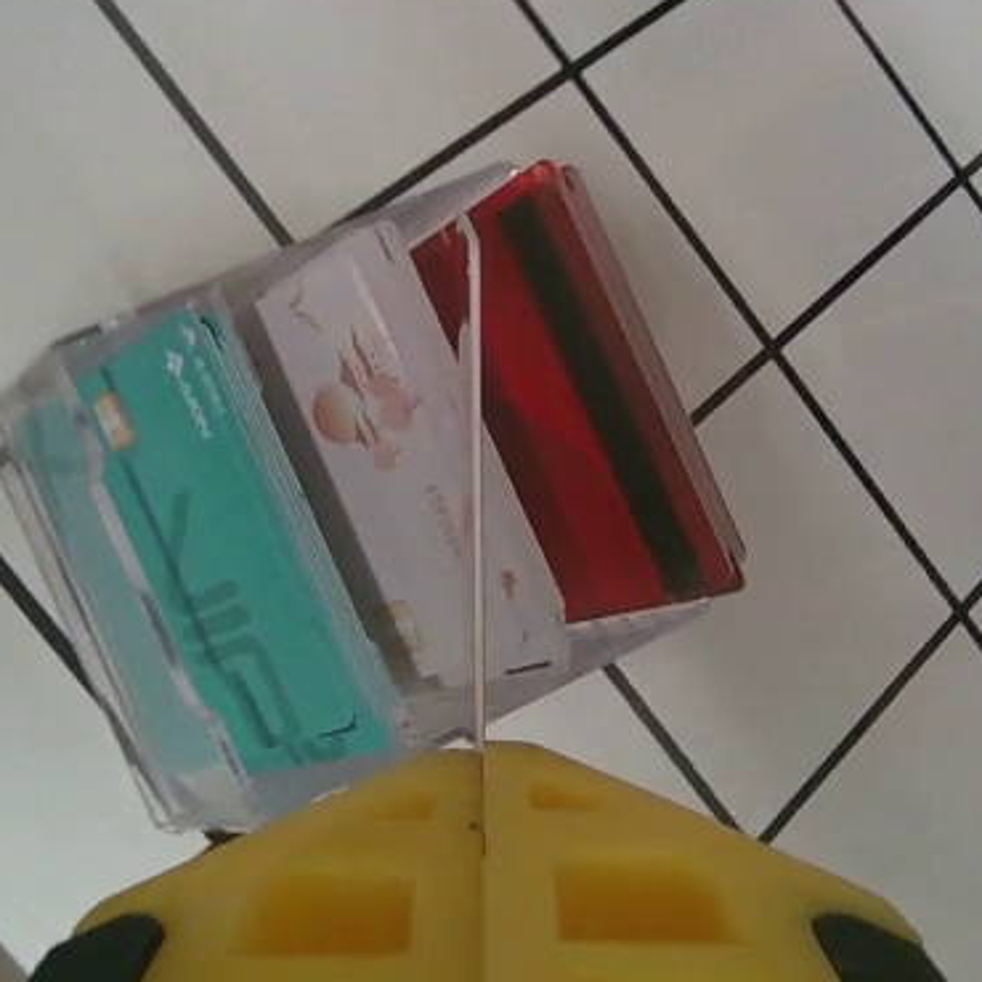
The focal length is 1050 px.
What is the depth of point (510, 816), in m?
0.08
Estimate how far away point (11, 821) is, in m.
0.22
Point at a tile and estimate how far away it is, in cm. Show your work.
Pixel: (752, 96)
Endpoints: (686, 5), (862, 254)
Size in the image = √((862 - 686)² + (254 - 5)²) = 305 px
True size ≈ 9.3 cm
Depth = focal length · true size / size in the image = 1050 · 9.3 / 305 = 32.0 cm
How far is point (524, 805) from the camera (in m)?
0.08
